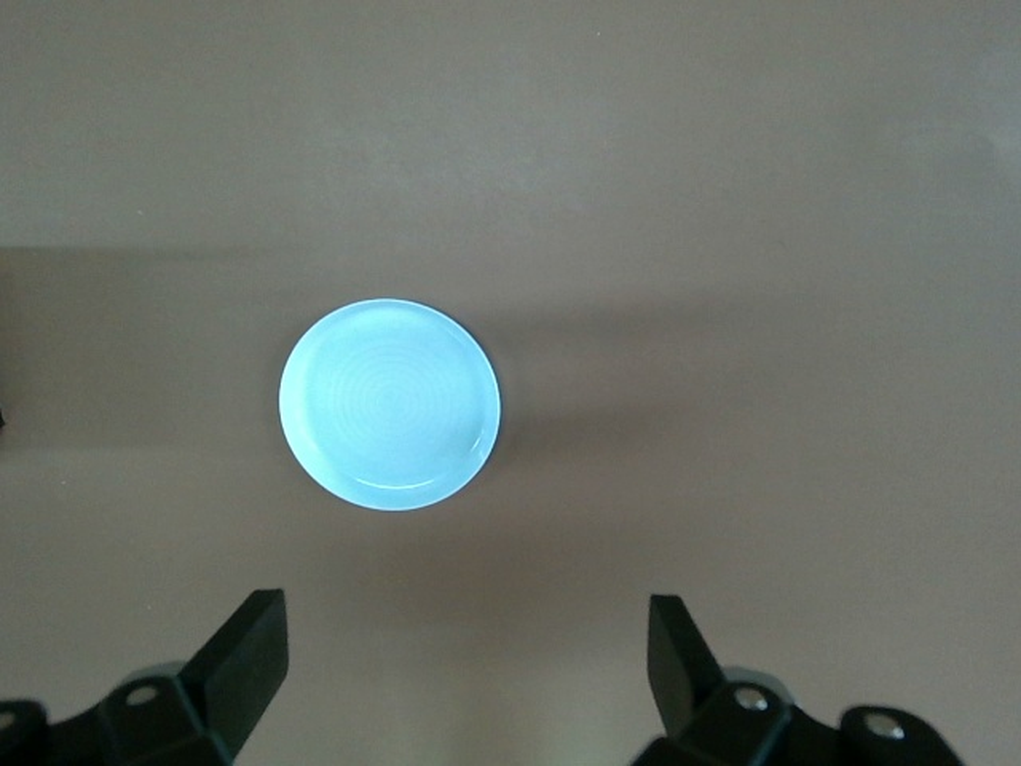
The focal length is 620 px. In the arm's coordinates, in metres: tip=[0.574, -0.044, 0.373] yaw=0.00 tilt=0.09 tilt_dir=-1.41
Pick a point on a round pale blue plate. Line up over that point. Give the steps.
Round pale blue plate: at (388, 383)
Spot straight below the gripper: (491, 365)
Gap right in the picture ≈ -0.089 m
Gap up in the picture ≈ -0.016 m
Picture right, in the arm's axes = (cos(yaw), sin(yaw)) = (cos(0.00), sin(0.00)) = (1.000, 0.000)
Picture up, in the arm's axes = (-sin(yaw), cos(yaw)) = (0.000, 1.000)
Move = gap right × picture right + gap up × picture up = -0.089 × (1.000, 0.000) + (-0.016) × (0.000, 1.000) = (-0.089, -0.016) m
Goal = tip + move = (0.574, -0.044) + (-0.089, -0.016) = (0.485, -0.060) m
Distance to move = √((-0.089)² + (-0.016)²) = 0.090 m
Lined up before moving (within 0.02 m)? 0.090 ≥ 0.02, so no
